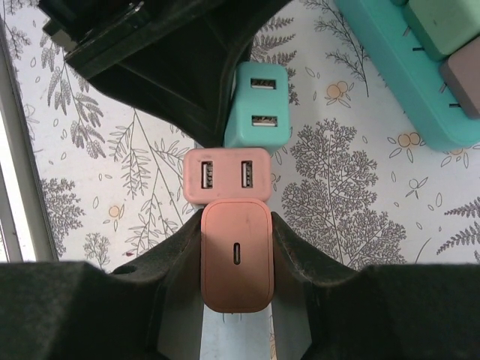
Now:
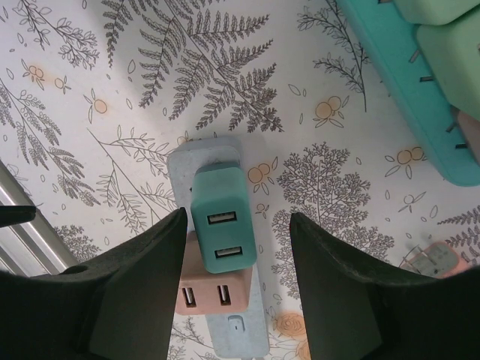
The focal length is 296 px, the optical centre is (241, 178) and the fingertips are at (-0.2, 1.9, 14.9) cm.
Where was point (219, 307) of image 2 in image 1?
[238, 190]
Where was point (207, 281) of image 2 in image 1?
[230, 154]
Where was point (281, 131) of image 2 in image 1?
[297, 104]
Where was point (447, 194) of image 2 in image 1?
[448, 182]
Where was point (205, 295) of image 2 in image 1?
[225, 173]
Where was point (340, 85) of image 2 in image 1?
[346, 73]
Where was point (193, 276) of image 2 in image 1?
[215, 147]
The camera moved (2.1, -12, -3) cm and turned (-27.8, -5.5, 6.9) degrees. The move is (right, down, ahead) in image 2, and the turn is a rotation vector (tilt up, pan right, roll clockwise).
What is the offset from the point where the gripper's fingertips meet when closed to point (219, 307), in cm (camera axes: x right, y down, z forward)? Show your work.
In image 1: (238, 190)
Lens distortion: small
Corrected for the turn = (238, 190) rotated by (27.8, 5.5, -6.9) degrees = (260, 35)
Disparity in y = 35 - 307 = -272 px
Pixels from centre = 35 - 178 = -143 px
Depth = (focal length · move down - pixels from centre · move ahead) / disparity = (296 · (-12) - (-143) · (-3)) / (-272) = (-3552 - 429) / (-272) = -3981 / (-272) = 14.6 cm
Right of the camera = (x - centre x) · depth / focal length = (219 - 241) · 14.6 / 296 = -1.1 cm
Down from the camera = (y - centre y) · depth / focal length = (307 - 178) · 14.6 / 296 = 6.4 cm
From the fingertips = (right, down, depth) - fingertips = (-1.1, 6.4, 14.6) - (-0.2, 1.9, 14.9) = (-0.9, 4.5, -0.3) cm
Between the fingers? no
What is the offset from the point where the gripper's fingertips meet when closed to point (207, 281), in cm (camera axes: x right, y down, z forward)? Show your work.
In image 1: (230, 154)
Lens distortion: small
Corrected for the turn = (230, 154) rotated by (27.8, 5.5, -6.9) degrees = (246, -10)
Disparity in y = -10 - 281 = -291 px
Pixels from centre = -10 - 178 = -188 px
Depth = (focal length · move down - pixels from centre · move ahead) / disparity = (296 · (-12) - (-188) · (-3)) / (-291) = (-3552 - 564) / (-291) = -4116 / (-291) = 14.1 cm
Right of the camera = (x - centre x) · depth / focal length = (207 - 241) · 14.1 / 296 = -1.6 cm
Down from the camera = (y - centre y) · depth / focal length = (281 - 178) · 14.1 / 296 = 4.9 cm
From the fingertips = (right, down, depth) - fingertips = (-1.6, 4.9, 14.1) - (-0.2, 1.9, 14.9) = (-1.4, 3.0, -0.8) cm
Between the fingers? maybe
